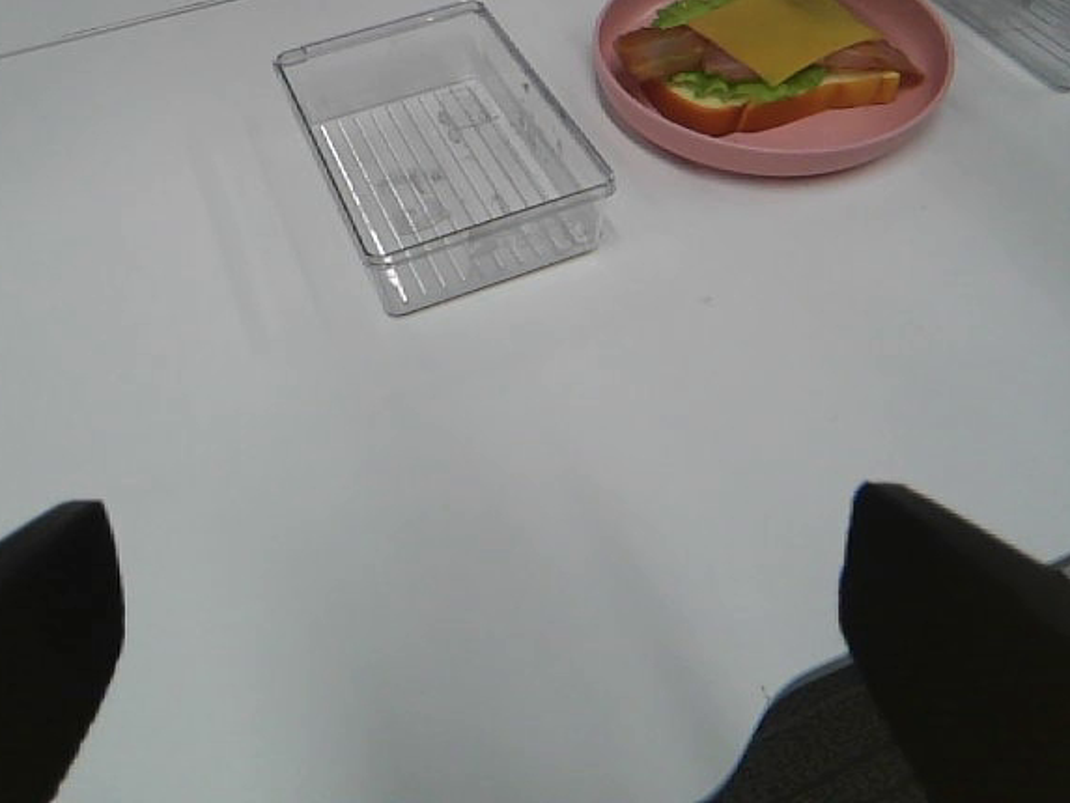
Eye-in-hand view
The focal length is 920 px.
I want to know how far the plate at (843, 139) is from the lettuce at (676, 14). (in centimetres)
Estimated: 13.2 cm.

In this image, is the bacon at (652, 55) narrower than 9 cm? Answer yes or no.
yes

